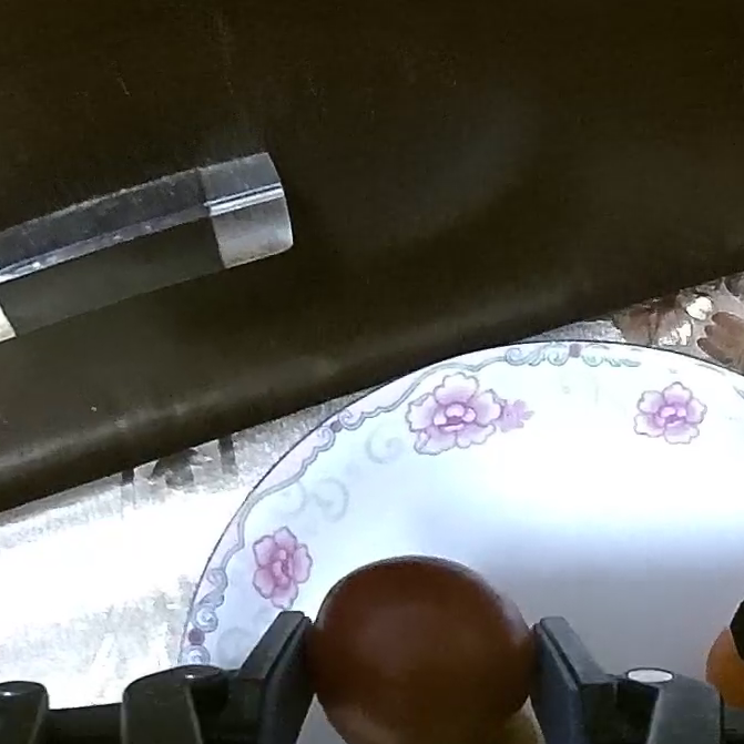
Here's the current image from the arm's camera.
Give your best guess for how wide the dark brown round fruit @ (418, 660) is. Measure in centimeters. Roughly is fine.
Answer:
4 centimetres.
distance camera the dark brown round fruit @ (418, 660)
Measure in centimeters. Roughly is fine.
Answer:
13 centimetres.
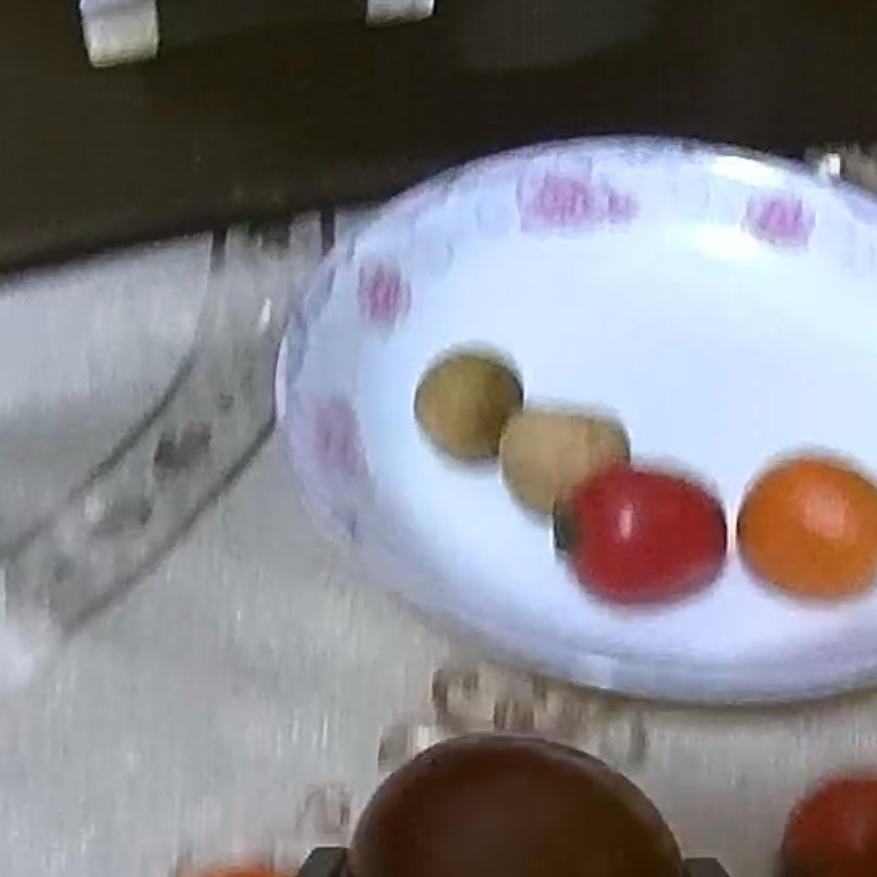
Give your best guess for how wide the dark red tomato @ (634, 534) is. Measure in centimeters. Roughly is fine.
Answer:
3 centimetres.
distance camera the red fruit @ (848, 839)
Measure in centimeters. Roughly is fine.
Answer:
20 centimetres.
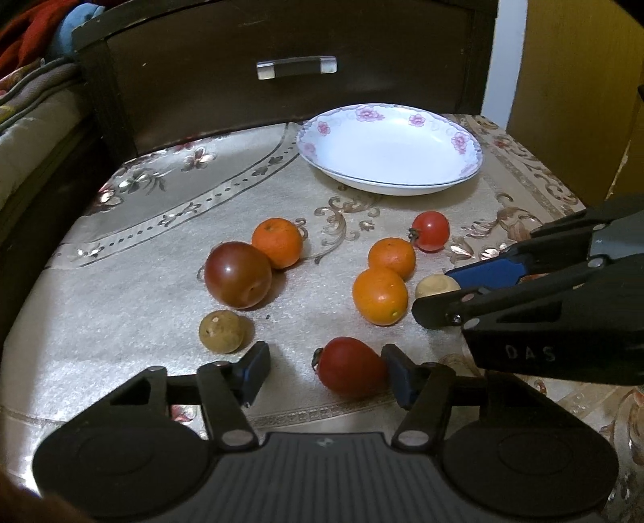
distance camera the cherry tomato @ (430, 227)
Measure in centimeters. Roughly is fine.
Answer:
20 centimetres.
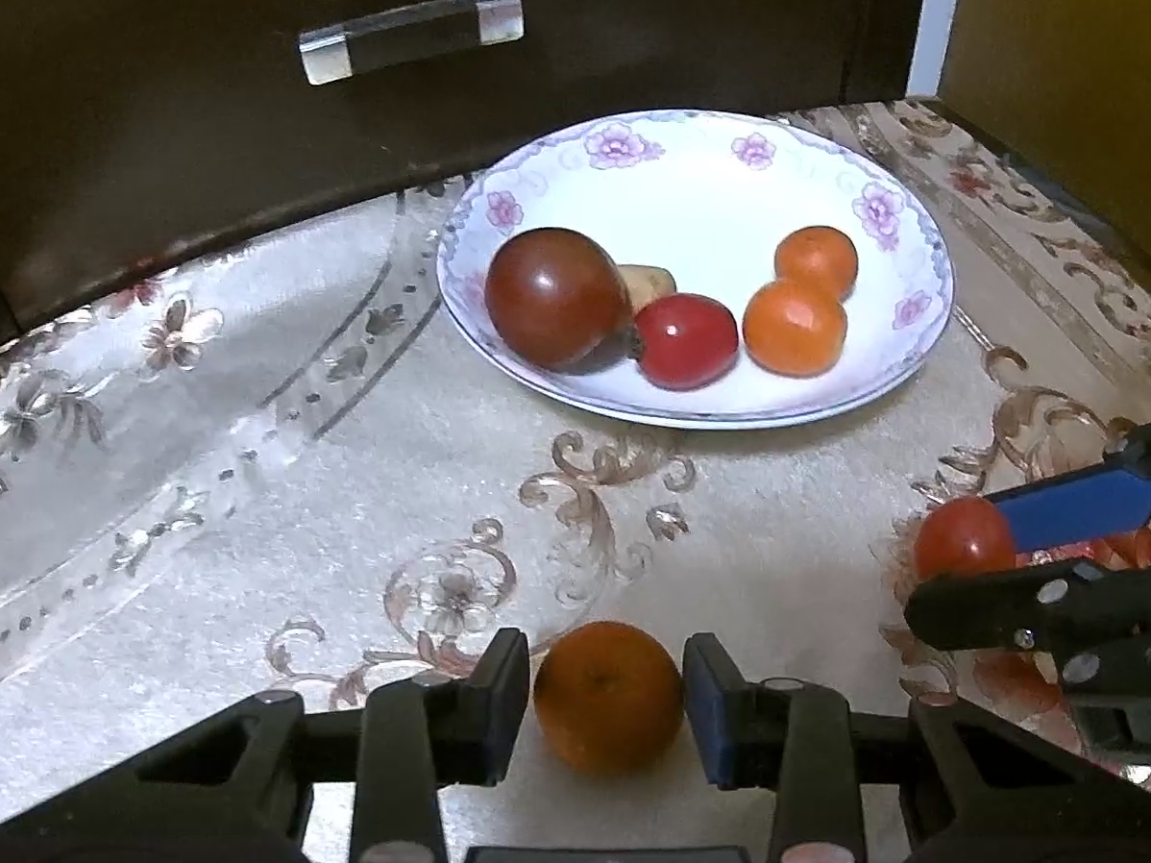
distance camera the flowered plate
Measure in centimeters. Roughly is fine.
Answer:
28 centimetres.
